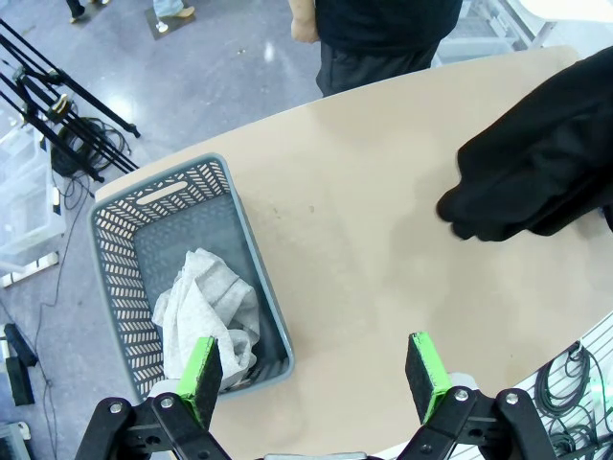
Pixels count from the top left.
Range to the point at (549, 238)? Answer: 51.9 centimetres
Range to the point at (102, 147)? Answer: 120.3 centimetres
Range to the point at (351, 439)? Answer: 46.8 centimetres
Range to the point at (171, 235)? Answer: 55.0 centimetres
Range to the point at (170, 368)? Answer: 40.3 centimetres
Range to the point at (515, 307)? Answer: 49.9 centimetres
